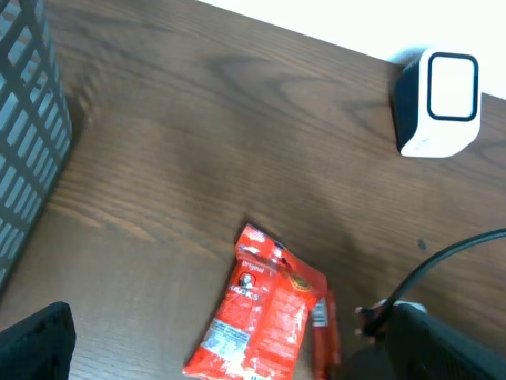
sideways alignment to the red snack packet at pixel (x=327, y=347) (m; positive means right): 0.110
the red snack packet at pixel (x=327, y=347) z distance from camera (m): 0.393
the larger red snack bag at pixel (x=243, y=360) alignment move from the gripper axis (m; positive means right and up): (0.016, -0.234)
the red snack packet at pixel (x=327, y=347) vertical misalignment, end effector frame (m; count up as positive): -0.250
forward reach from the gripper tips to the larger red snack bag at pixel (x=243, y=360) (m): 0.179
